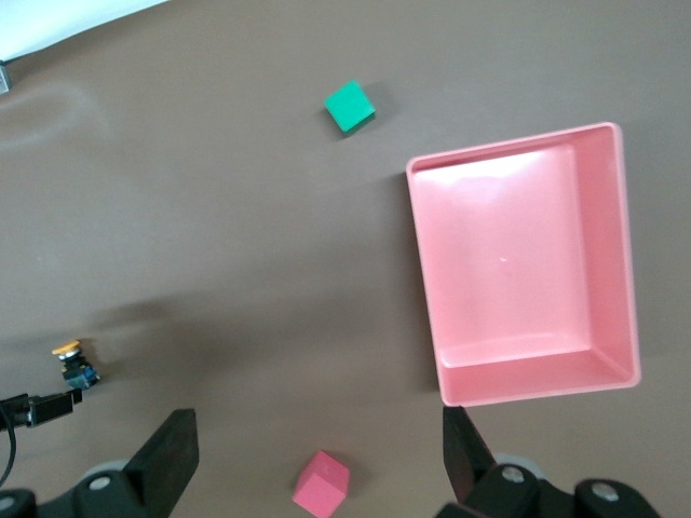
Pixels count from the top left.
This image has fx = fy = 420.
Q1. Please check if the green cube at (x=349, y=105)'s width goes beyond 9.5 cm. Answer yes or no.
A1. no

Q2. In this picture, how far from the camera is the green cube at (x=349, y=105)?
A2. 54.2 cm

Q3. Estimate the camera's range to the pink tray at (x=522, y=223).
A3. 59.1 cm

